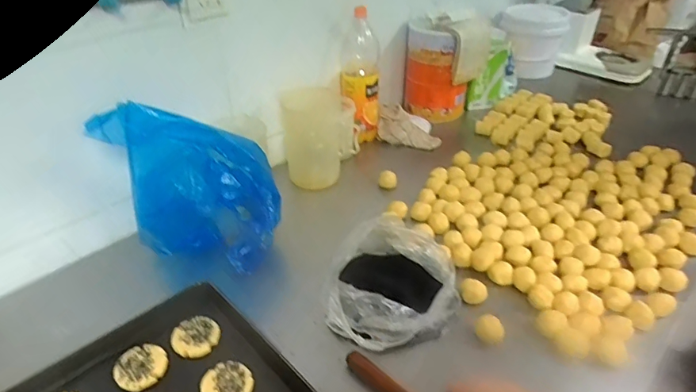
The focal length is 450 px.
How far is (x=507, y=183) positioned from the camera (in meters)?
1.007

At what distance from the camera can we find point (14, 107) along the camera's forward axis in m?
0.741

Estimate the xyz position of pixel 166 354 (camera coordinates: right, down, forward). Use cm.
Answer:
(-25.8, 22.5, 64.2)

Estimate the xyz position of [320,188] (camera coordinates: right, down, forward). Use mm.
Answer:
(-62, -17, 1029)

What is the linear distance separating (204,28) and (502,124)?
2.577 feet

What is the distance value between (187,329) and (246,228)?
0.611ft

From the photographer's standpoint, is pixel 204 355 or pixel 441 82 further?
pixel 441 82

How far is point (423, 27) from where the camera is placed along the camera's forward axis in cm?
119.4

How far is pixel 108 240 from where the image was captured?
86.5 cm

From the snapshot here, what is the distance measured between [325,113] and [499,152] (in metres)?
0.455

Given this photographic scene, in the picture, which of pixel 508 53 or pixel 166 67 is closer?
pixel 166 67

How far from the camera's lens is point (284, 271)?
0.821 meters

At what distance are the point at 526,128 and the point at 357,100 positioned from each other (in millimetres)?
463

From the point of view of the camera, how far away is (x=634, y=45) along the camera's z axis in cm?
196.8

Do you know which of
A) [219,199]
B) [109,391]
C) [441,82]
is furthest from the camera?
[441,82]

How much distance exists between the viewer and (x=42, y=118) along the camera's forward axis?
30.11 inches

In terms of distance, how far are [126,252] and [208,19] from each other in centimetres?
45.6

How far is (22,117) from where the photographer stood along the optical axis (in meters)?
0.749

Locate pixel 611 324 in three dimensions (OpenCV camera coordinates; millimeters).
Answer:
(405, 197, 695)

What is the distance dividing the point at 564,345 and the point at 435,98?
77.0 centimetres

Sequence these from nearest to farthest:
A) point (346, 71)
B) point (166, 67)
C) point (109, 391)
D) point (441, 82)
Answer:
1. point (109, 391)
2. point (166, 67)
3. point (346, 71)
4. point (441, 82)

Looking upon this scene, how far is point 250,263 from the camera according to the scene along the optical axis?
0.799 metres

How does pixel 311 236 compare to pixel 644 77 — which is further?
pixel 644 77
